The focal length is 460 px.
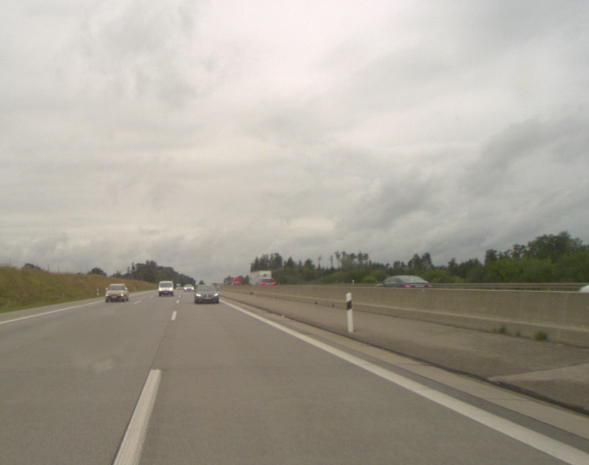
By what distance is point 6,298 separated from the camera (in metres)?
33.9

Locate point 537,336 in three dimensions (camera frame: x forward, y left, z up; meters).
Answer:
(9.95, -4.27, -2.00)

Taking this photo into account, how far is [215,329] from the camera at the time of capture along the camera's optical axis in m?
15.9

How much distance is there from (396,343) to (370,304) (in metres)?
5.80

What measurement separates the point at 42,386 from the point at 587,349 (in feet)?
29.4

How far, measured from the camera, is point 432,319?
1350cm

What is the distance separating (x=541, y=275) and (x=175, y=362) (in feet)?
224

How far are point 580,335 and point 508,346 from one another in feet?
4.40

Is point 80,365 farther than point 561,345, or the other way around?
point 561,345

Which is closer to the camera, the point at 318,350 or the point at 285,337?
the point at 318,350

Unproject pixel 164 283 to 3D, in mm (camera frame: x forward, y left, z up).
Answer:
(57166, 16904, -6372)

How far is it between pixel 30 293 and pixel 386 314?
122 feet

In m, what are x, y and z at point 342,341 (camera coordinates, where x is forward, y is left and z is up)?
(13.06, -1.11, -2.98)

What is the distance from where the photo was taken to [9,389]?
6.43 meters

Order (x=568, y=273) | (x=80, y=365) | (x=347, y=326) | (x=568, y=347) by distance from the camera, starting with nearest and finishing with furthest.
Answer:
1. (x=80, y=365)
2. (x=568, y=347)
3. (x=347, y=326)
4. (x=568, y=273)

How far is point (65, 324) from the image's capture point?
17.2 m

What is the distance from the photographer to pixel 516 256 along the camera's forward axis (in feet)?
252

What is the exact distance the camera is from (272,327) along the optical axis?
1655 centimetres

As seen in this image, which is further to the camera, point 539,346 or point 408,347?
point 408,347

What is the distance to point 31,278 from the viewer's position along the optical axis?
152 ft

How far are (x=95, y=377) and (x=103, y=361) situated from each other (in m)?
1.70

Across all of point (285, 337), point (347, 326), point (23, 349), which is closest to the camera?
point (23, 349)

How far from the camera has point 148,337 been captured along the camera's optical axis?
43.4ft
